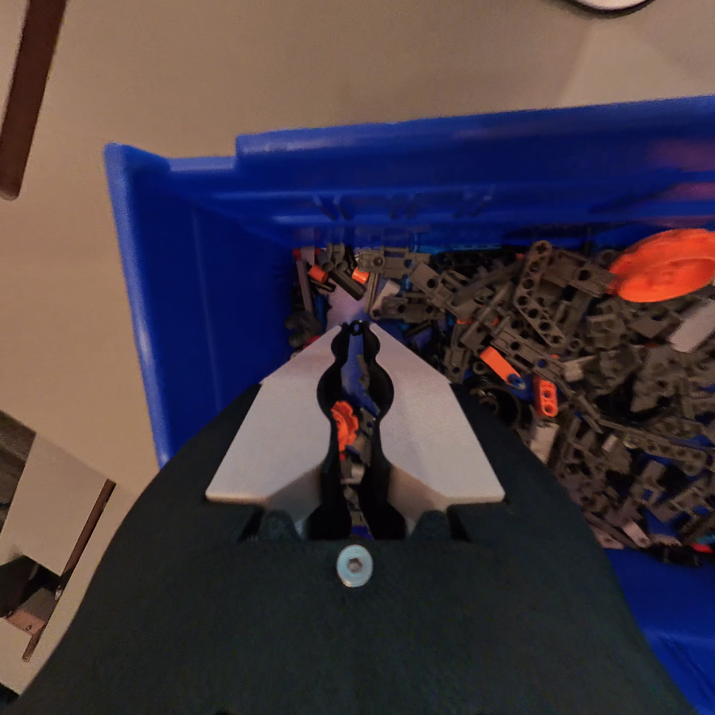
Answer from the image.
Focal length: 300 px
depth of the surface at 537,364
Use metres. Roughly 0.16 m
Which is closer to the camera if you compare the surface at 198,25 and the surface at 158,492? The surface at 158,492
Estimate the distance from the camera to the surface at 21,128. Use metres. Roughly 0.18 m
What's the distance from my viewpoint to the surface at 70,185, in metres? Roughly 0.18 m
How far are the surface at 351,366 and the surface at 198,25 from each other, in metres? Roughly 0.19 m
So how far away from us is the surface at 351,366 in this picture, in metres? Roughly 0.19 m
